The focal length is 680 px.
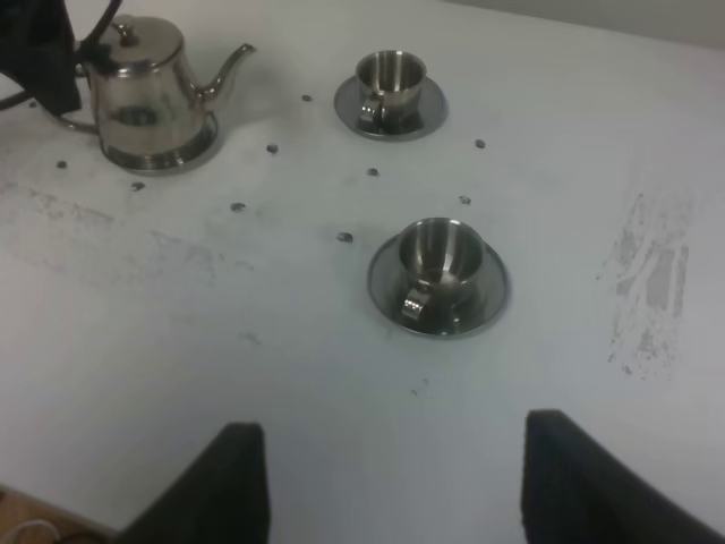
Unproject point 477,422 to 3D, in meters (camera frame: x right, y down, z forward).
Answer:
(0.068, 0.085, 0.399)

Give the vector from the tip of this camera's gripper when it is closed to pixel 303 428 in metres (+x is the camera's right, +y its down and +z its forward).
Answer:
(-0.038, 0.058, 0.278)

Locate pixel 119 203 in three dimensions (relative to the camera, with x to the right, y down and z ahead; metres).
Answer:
(-0.184, -0.056, 0.524)

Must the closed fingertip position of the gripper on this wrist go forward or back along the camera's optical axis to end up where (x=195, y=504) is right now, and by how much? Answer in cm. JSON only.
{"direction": "back", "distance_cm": 3.1}

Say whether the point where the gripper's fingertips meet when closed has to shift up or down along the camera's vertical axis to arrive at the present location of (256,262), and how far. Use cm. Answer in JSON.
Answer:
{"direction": "up", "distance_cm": 4.1}

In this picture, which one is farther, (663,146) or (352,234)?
(663,146)

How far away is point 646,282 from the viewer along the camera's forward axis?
46.6cm

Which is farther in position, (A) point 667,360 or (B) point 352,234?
(B) point 352,234

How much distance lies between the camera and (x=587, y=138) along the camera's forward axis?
56.9 cm

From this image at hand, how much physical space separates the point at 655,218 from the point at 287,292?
0.275m

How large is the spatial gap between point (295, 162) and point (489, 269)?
18.8cm

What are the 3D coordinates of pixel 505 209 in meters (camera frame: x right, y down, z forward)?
(0.110, -0.051, 0.516)

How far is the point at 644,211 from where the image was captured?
0.512 m

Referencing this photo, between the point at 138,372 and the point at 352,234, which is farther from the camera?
the point at 352,234

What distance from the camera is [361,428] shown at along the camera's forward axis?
0.397 m

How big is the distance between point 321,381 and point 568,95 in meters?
0.361

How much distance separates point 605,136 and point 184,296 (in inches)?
14.31

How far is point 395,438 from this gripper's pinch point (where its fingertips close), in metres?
0.280

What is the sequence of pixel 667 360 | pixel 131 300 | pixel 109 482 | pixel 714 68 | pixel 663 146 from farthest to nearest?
pixel 714 68
pixel 663 146
pixel 131 300
pixel 667 360
pixel 109 482

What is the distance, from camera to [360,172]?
54.5cm

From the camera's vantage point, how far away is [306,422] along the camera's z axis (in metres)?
0.400

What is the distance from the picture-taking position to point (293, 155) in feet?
1.834

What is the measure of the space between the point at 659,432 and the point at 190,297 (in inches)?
11.93

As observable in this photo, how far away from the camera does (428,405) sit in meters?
0.407

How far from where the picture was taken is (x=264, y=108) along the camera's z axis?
0.602 meters

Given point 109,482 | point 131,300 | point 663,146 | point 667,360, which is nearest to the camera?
point 109,482

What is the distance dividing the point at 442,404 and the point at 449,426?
0.60 inches
